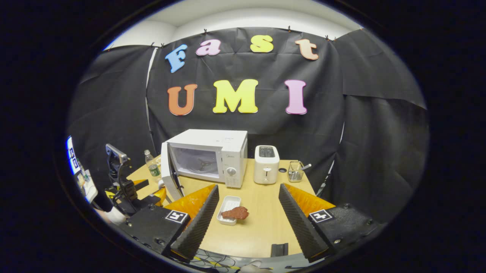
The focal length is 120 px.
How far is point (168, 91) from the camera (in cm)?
88.4
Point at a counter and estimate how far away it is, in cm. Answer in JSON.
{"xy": [262, 224], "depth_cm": 34.7}
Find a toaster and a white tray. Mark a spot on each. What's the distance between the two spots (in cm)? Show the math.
Toaster: at (267, 164), depth ≈ 55.7 cm
White tray: at (227, 206), depth ≈ 42.6 cm
Difference in the image plane ≈ 25.6 cm
Depth difference = 55.7 − 42.6 = 13.1 cm
Total distance = √(difference in the image plane² + depth difference²) = √(25.6² + 13.1²) = 28.8 cm
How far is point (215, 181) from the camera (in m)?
0.63
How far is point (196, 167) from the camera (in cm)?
68.4
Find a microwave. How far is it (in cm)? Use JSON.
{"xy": [207, 157], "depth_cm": 76.3}
